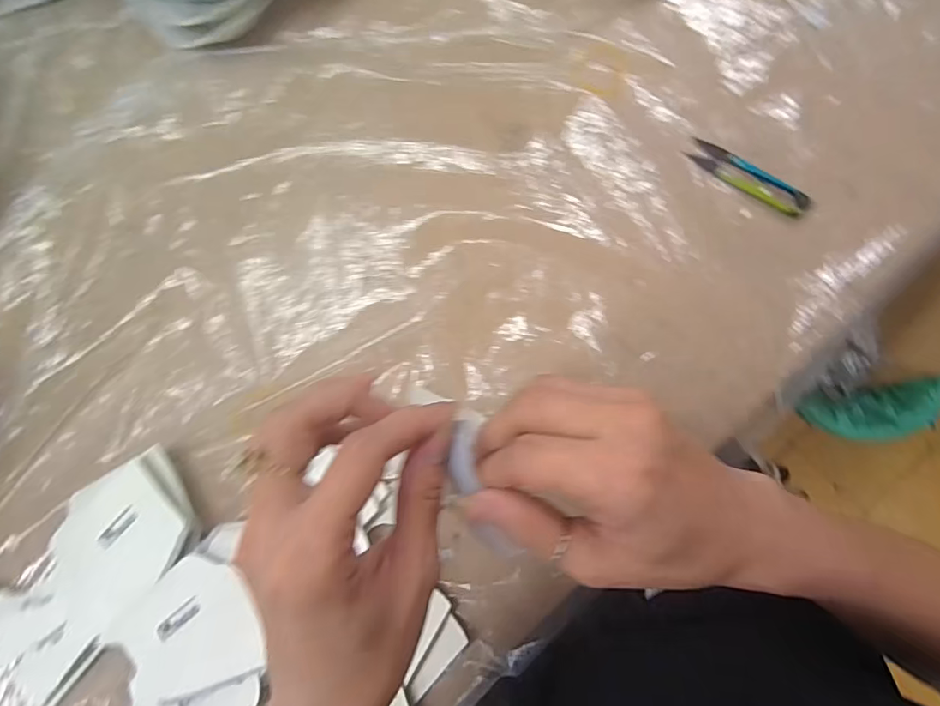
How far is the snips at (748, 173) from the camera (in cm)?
36.5
